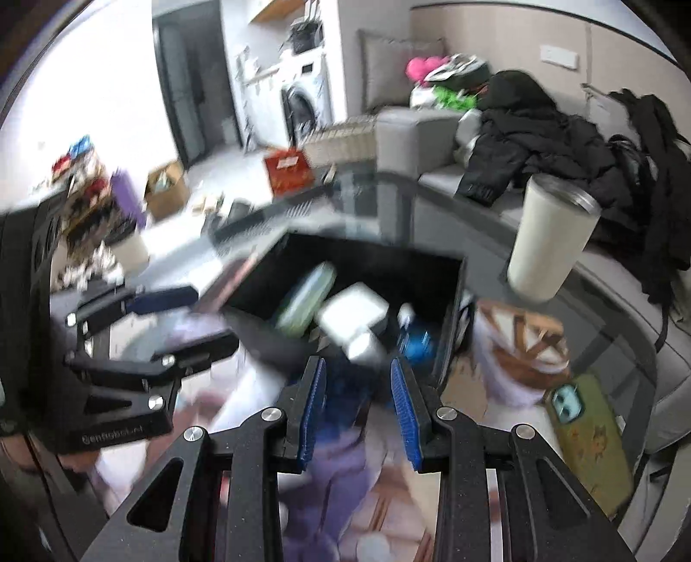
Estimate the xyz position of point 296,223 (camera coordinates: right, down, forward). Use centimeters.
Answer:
(-10.4, -13.3, 43.8)

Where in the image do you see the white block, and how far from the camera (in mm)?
[352,311], 238 mm

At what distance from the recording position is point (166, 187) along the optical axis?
1.478 meters

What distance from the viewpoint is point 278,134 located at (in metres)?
2.029

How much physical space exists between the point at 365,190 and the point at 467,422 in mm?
521

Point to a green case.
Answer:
(587,432)

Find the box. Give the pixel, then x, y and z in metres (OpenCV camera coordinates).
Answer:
(375, 259), at (0.018, -0.038, 0.243)

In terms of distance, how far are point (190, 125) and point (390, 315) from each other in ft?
11.135

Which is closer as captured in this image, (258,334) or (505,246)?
(258,334)

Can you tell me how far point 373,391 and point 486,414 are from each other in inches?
3.99

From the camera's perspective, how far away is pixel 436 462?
0.064 m

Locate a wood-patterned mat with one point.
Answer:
(526, 341)

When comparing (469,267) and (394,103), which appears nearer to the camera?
(469,267)

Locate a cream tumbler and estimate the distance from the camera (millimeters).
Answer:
(549, 241), 203 millimeters

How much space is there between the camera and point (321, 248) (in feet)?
0.850

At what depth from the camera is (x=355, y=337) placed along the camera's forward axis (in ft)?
0.691

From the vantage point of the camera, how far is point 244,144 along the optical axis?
2.425m

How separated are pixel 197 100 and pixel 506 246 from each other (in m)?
3.589

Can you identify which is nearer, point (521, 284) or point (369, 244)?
point (369, 244)

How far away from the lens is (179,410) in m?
0.203

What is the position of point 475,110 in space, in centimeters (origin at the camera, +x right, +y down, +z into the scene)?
(43.8, -69.8, 71.9)

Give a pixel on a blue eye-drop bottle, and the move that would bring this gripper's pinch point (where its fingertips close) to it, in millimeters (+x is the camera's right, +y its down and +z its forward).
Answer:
(414, 341), offset (51, 1, 106)

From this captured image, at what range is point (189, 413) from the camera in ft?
0.663
